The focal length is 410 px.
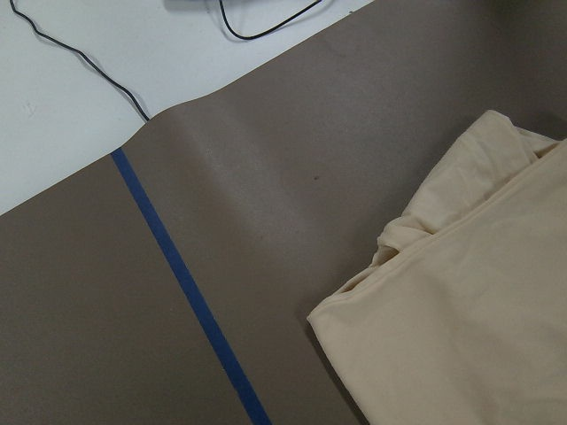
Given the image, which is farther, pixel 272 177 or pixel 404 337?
pixel 272 177

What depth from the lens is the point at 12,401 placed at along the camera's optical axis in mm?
271

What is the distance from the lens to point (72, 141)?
1.505 ft

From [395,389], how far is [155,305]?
16.6 centimetres

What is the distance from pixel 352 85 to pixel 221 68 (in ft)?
0.660

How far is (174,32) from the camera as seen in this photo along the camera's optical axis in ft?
1.654

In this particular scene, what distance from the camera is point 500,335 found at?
0.256m

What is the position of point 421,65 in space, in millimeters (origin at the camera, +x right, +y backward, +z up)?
(112, -336, 122)

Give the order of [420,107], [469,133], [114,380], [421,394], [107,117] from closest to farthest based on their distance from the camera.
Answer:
[421,394] → [114,380] → [469,133] → [420,107] → [107,117]

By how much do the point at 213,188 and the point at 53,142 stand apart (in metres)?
0.258

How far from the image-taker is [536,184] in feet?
0.948

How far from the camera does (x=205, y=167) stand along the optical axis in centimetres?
32.1

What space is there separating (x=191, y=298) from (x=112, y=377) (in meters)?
0.071

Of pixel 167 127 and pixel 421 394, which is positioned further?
pixel 167 127

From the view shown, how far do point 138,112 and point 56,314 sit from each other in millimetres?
256

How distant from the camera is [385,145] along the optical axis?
0.313 meters

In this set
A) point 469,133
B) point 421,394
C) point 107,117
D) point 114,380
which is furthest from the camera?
point 107,117

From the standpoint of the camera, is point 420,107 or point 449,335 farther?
point 420,107

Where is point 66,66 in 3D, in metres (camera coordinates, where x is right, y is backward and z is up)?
(-0.266, -0.502, 0.181)

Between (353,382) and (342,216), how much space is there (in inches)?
4.36

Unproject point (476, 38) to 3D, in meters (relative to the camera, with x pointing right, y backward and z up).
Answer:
(0.159, -0.340, 0.146)

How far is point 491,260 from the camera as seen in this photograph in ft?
0.895

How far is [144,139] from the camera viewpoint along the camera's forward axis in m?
0.337
